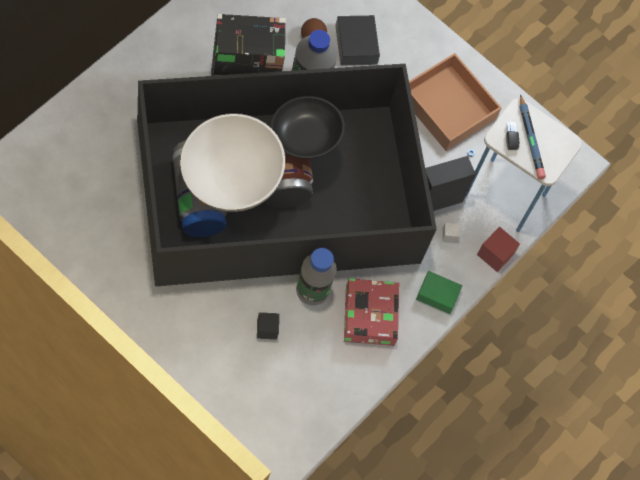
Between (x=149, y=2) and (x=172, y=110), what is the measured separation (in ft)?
1.386

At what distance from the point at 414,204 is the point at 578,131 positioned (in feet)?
3.342

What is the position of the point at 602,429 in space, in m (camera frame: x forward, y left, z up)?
(2.871, -0.524, -0.351)

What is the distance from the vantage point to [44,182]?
7.194 ft

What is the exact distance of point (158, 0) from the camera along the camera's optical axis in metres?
2.605

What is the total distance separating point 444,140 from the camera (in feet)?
7.466

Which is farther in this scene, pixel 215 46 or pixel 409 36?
pixel 409 36

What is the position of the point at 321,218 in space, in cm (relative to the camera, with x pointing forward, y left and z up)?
(221.9, -0.2, 3.1)

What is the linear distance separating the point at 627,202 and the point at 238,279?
1.165 metres

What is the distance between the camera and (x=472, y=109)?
2322mm

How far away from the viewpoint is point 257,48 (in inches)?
84.21

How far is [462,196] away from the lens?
2236mm

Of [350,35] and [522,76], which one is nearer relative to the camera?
[350,35]

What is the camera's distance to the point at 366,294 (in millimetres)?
2149

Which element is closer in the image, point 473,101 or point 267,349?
point 267,349

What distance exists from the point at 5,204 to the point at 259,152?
36.4 cm

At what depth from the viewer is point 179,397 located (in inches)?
66.37
